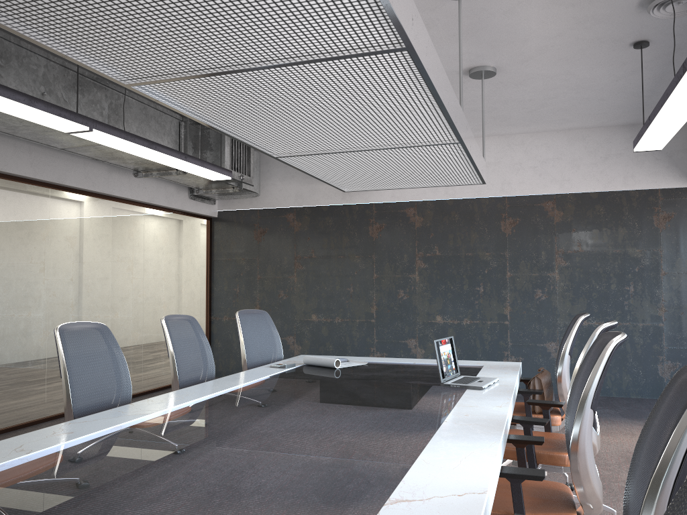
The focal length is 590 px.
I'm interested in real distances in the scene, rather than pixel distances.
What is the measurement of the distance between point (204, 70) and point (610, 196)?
620 centimetres

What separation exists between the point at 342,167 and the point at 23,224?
334 cm

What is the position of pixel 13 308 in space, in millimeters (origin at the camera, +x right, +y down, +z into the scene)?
(-3176, 487, 5718)

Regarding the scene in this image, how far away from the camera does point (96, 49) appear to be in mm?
2395

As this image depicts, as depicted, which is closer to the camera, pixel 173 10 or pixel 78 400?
pixel 173 10

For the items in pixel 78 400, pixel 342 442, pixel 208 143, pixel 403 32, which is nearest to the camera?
pixel 403 32

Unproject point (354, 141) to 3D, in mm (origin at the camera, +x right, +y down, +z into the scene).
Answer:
(73, -764, 3907)

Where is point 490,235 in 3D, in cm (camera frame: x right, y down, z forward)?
(193, -29, 785)

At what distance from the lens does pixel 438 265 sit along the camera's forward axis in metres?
8.04

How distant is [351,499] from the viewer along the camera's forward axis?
1.71m

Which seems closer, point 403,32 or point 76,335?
point 403,32

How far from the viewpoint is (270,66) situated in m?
2.52

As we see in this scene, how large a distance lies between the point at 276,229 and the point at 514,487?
685cm

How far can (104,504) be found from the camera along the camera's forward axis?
1.67m

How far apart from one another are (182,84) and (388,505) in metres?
2.09

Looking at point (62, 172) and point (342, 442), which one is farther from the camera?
point (62, 172)

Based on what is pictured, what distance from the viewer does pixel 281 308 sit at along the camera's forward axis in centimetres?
873

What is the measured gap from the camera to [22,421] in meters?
5.80

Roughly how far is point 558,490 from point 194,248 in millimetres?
6974

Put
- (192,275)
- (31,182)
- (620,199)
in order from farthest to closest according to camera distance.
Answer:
(192,275), (620,199), (31,182)

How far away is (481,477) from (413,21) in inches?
66.7

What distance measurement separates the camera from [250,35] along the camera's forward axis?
2267 millimetres

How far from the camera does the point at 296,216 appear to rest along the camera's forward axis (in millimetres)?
8726
